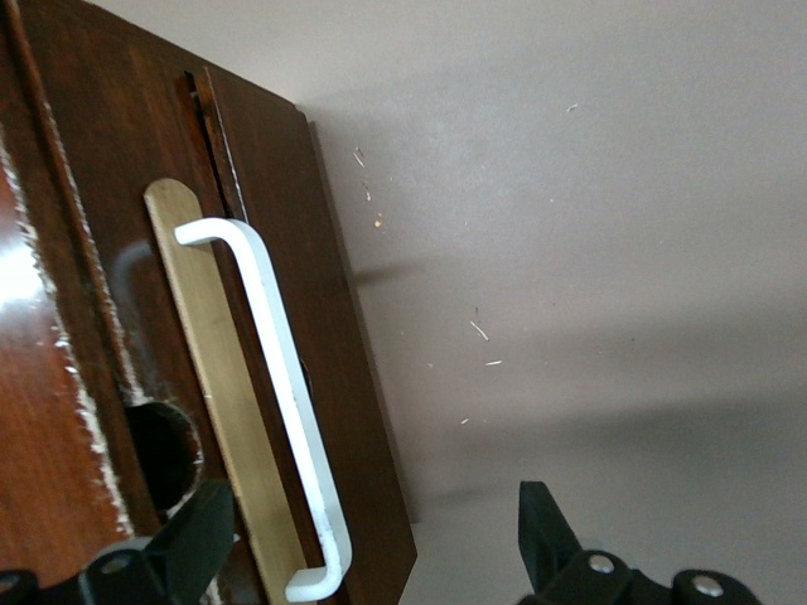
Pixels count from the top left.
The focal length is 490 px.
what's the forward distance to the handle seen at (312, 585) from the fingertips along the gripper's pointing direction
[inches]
1.3

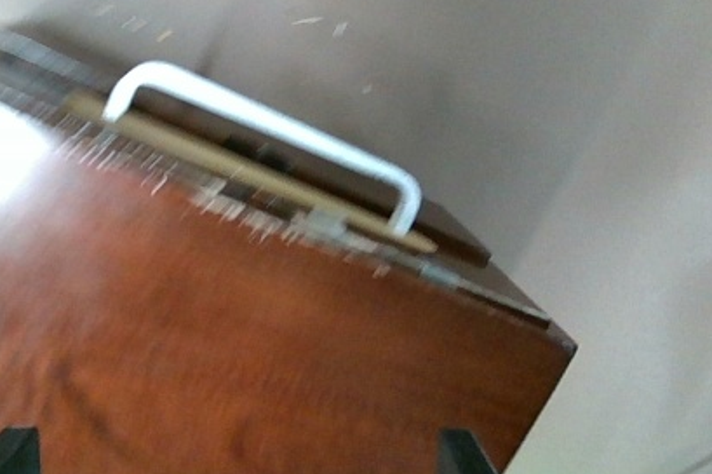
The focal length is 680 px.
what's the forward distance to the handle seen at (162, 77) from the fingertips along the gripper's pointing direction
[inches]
6.7

